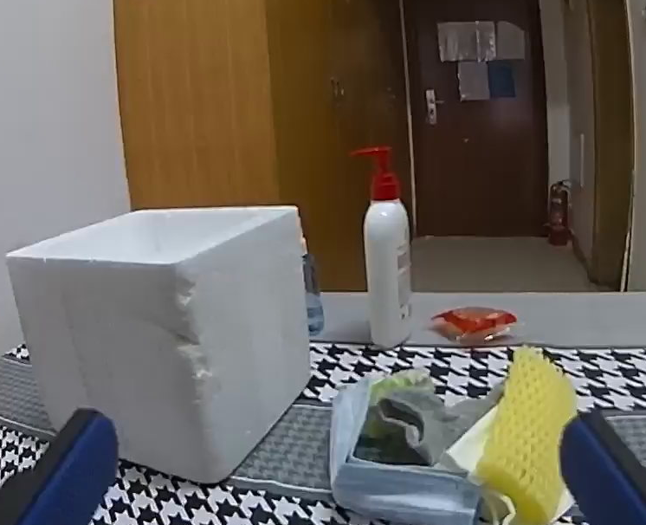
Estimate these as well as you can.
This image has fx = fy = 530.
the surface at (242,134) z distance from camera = 162.7 cm
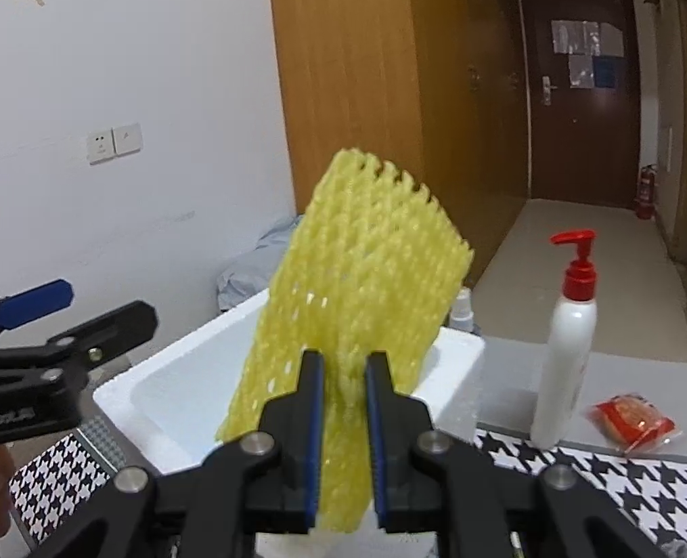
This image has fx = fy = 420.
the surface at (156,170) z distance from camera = 115.2 cm
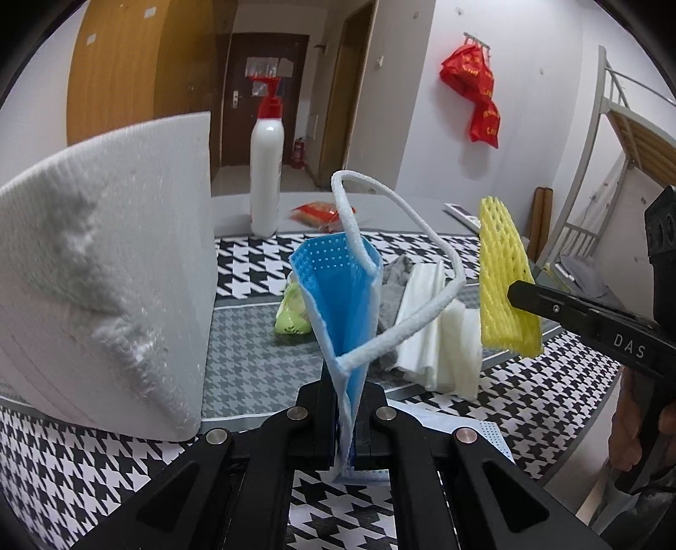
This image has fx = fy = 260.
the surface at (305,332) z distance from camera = 19.8 cm
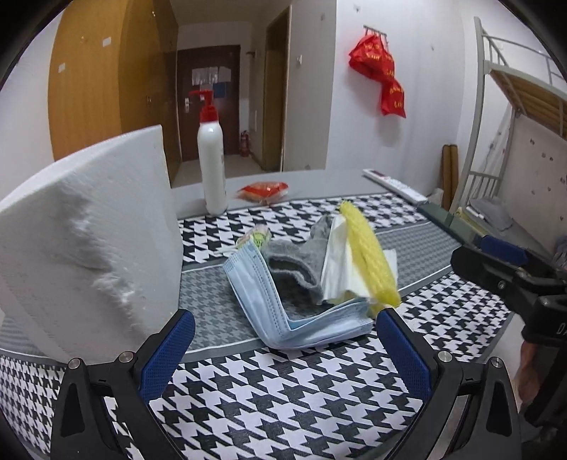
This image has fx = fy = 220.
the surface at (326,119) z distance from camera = 120.6 cm
